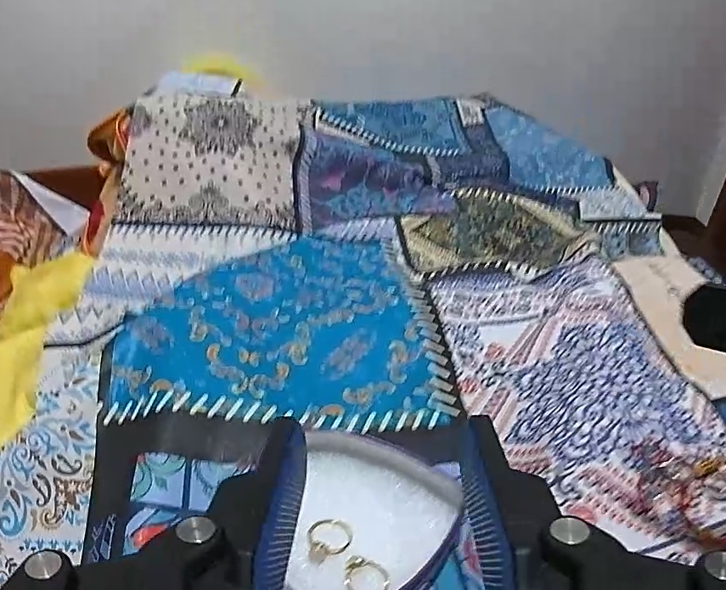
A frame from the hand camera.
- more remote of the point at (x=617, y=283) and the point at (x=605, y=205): The point at (x=605, y=205).
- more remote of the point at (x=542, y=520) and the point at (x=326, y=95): The point at (x=326, y=95).
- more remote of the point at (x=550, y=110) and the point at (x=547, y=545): The point at (x=550, y=110).
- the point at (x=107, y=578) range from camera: 0.068 meters.
